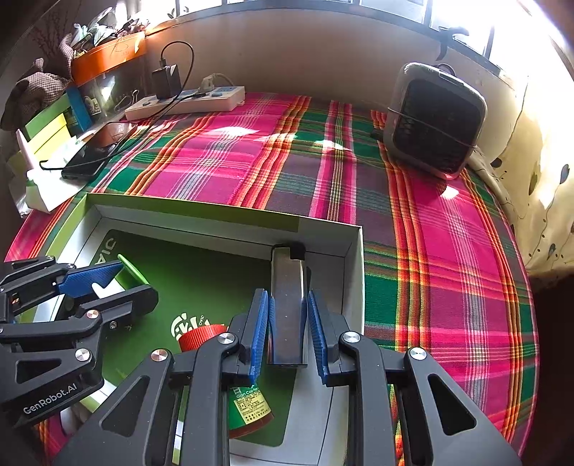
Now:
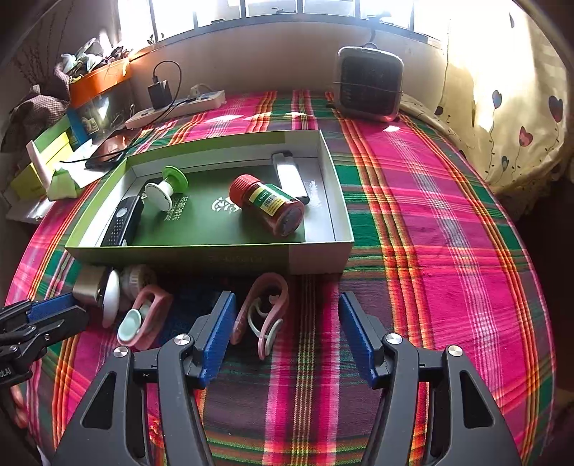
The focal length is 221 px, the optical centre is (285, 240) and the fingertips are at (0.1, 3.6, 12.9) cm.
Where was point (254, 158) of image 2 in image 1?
[247, 240]
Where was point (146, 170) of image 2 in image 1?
[113, 213]
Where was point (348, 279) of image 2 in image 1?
out of view
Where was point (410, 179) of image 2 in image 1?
[460, 308]
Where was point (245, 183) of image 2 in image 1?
[199, 342]
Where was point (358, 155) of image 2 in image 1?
[405, 253]
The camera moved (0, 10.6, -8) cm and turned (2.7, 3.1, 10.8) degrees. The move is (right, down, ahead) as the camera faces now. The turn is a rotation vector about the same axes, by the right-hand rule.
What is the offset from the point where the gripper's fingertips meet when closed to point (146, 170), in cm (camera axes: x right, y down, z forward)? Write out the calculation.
Same point in image 1: (113, 213)
Lens distortion: too large to triangulate
Depth: about 23.4 cm
Right of the camera: about -18.0 cm
Down from the camera: about -9.1 cm
Offset = (right, down, depth) - fingertips = (-18.0, -9.1, 23.4) - (0.1, 3.6, 12.9) = (-18.1, -12.7, 10.5) cm
Between the fingers? no
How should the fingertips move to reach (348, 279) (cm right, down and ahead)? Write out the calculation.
Same point in image 1: out of view, so can't triangulate
Depth: about 14.7 cm
Right of the camera: about 4.3 cm
Down from the camera: about 2.7 cm
Offset = (right, down, depth) - fingertips = (4.3, 2.7, 14.7) - (0.1, 3.6, 12.9) = (4.2, -0.9, 1.8) cm
Between the fingers? no
